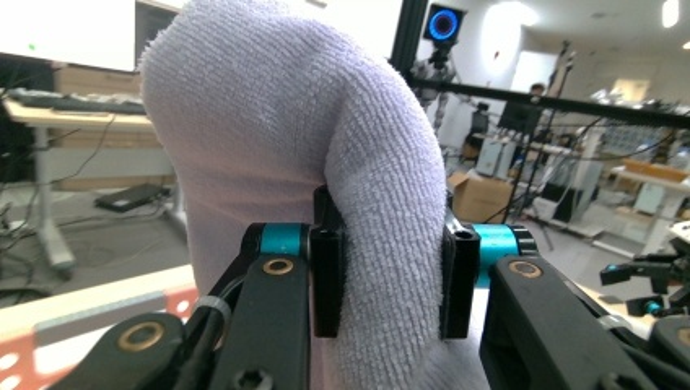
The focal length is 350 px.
The point at <349, 168> is at a depth of 8 cm.
The point at <498, 75> is at a depth of 453 cm.
The point at <360, 350> is at a depth of 8 cm.
The point at <160, 163> is at a depth of 193 cm.
The point at <485, 268> is at a depth of 8 cm.
